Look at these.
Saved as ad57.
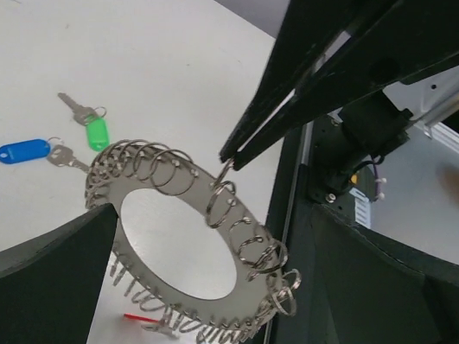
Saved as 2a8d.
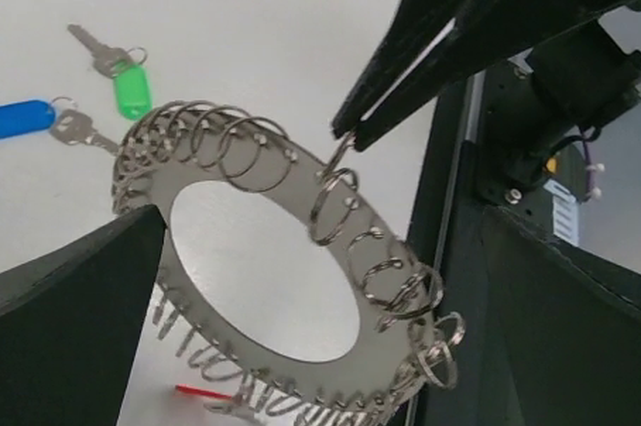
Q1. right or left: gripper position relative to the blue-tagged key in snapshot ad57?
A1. right

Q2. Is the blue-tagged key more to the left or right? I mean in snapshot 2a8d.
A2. left

